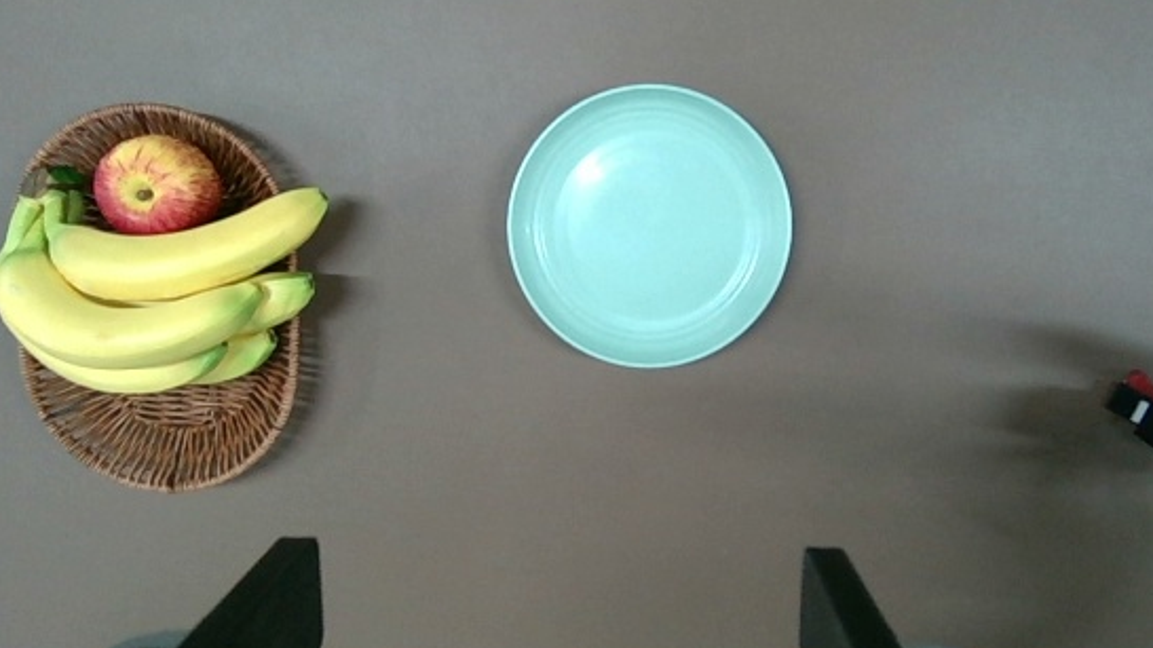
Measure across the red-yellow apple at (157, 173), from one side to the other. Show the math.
True span ≈ 6.4 cm
Edges: (157, 136), (157, 233)
Apparent span = 233 - 136 = 97 px
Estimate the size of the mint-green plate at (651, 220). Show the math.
True span ≈ 19.8 cm
Edges: (507, 225), (790, 225)
Apparent span = 790 - 507 = 283 px
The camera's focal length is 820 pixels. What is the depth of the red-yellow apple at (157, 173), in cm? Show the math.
Depth = focal length * true span / apparent span = 820 * 6.4 / 97 = 54.1 cm
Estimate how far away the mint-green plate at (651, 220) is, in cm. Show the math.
Depth = focal length * true span / apparent span = 820 * 19.8 / 283 = 57.4 cm
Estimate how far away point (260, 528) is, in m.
0.637
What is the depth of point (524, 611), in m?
0.640
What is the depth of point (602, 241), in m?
0.594
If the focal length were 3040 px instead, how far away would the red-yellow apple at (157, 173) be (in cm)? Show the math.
Depth = focal length * true span / apparent span = 3040 * 6.4 / 97 = 200.6 cm
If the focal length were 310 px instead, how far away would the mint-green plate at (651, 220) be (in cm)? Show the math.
Depth = focal length * true span / apparent span = 310 * 19.8 / 283 = 21.7 cm
